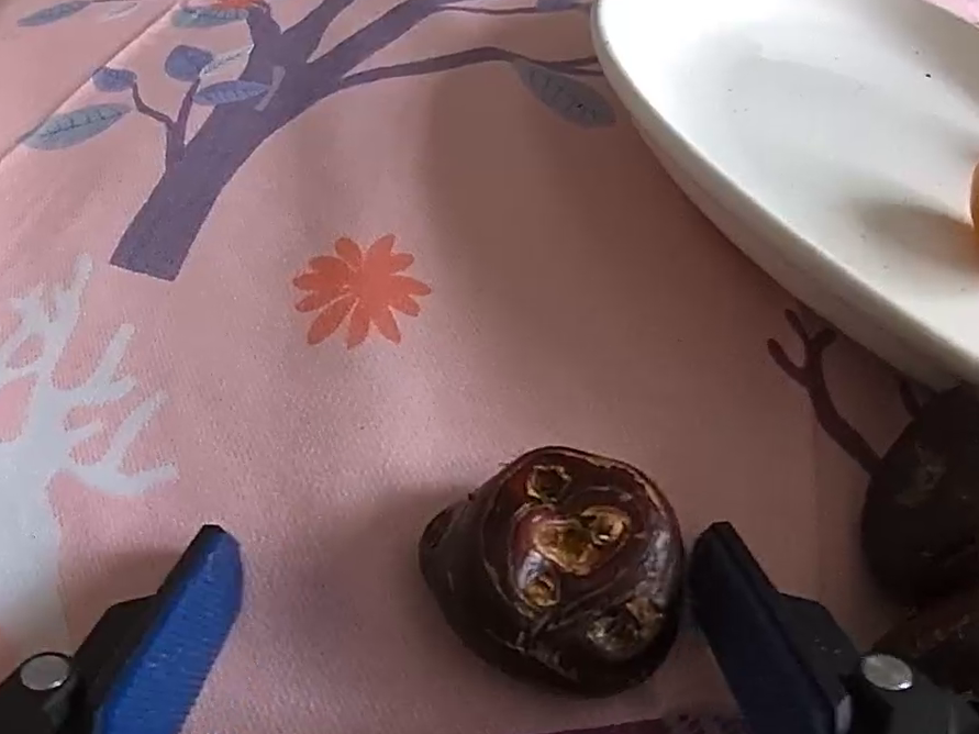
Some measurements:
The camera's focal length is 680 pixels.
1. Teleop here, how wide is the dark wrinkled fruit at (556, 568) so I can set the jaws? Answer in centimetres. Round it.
4
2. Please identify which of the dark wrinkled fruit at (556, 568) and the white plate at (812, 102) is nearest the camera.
dark wrinkled fruit
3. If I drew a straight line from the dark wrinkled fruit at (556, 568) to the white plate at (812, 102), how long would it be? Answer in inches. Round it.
8
